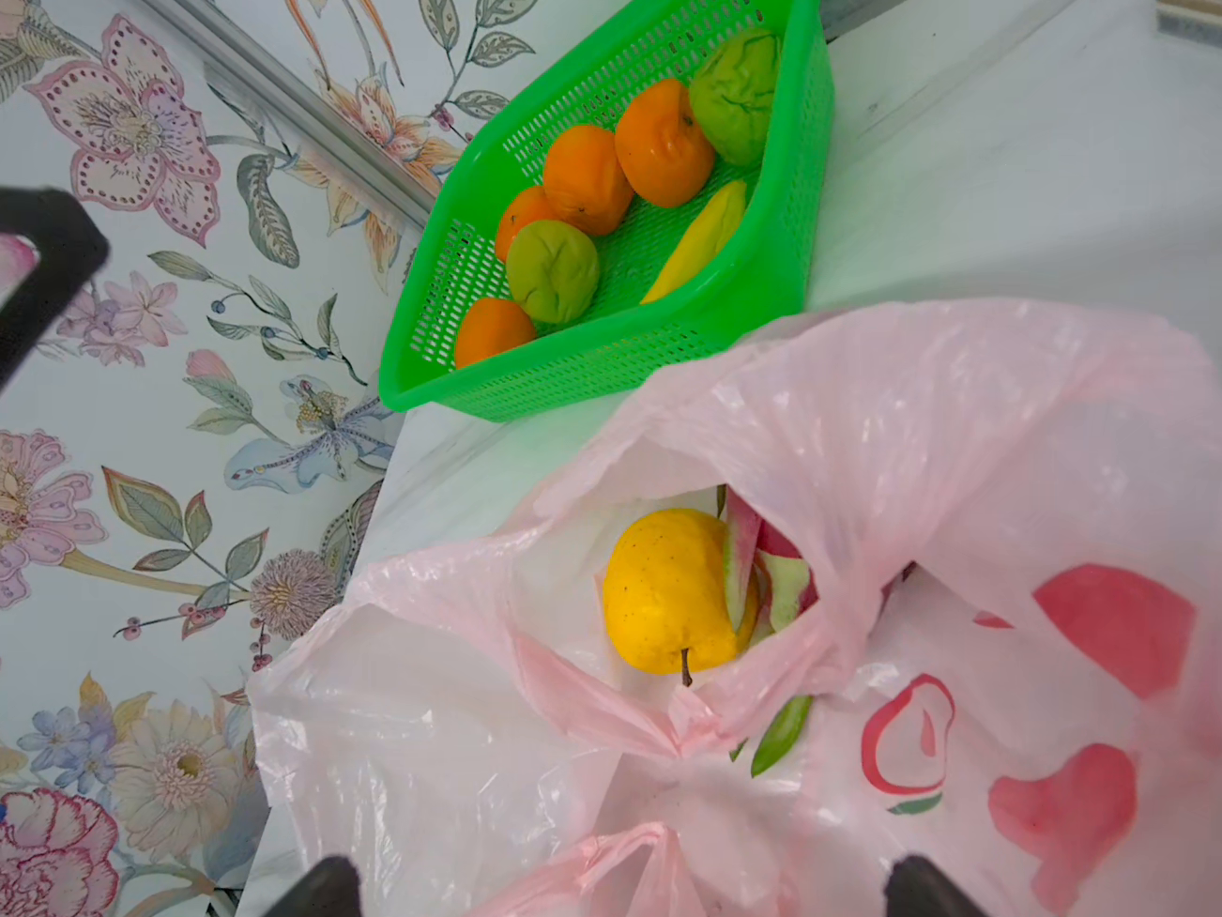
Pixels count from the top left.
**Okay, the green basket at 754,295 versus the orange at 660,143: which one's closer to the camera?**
the green basket

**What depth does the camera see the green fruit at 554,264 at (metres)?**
0.485 metres

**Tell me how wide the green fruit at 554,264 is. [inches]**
2.9 inches

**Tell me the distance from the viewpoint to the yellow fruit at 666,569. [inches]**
11.4 inches

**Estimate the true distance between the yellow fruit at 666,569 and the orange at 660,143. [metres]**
0.297 metres

